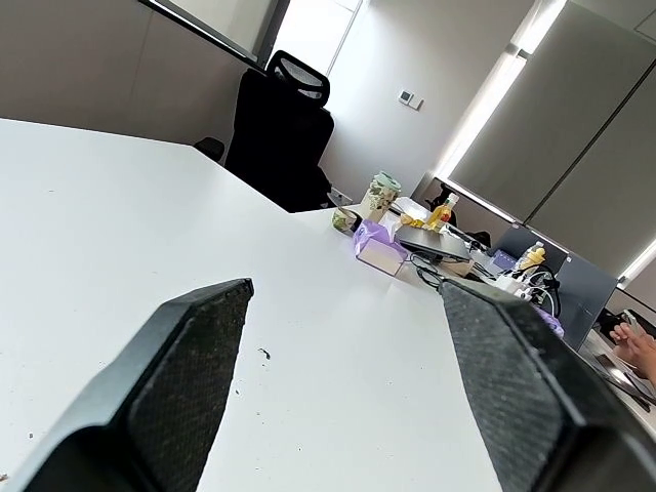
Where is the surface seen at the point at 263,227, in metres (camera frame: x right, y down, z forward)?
(-0.127, -0.067, 0.528)

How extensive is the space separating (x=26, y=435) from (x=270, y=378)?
0.155 meters

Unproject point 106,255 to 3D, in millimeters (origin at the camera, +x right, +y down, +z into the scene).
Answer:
(-220, -10, 295)

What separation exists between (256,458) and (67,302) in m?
0.184

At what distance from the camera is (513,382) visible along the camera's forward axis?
0.061 meters

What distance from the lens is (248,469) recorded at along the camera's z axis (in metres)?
0.205

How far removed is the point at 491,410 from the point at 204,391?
65 millimetres

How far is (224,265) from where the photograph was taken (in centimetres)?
37.8

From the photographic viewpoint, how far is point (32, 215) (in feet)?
0.947

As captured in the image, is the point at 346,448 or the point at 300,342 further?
the point at 300,342

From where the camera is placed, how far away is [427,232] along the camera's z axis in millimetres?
1133

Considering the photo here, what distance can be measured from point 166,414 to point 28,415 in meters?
0.186

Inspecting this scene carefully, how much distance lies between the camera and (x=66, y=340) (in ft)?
0.698

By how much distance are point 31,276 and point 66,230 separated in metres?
0.074

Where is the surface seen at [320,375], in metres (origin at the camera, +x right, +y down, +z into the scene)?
(-0.018, 0.108, 0.308)

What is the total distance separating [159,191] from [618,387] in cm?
115.6

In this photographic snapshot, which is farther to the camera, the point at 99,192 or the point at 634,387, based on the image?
the point at 634,387

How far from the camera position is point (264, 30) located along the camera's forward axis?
1598 mm

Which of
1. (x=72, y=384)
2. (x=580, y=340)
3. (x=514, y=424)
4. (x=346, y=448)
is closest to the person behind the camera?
(x=514, y=424)

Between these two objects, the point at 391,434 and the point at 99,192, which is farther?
the point at 99,192

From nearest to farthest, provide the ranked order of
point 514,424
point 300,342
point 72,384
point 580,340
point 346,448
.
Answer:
point 514,424 < point 72,384 < point 346,448 < point 300,342 < point 580,340

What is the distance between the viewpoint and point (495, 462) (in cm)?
6.7

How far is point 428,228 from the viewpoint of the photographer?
3.954ft
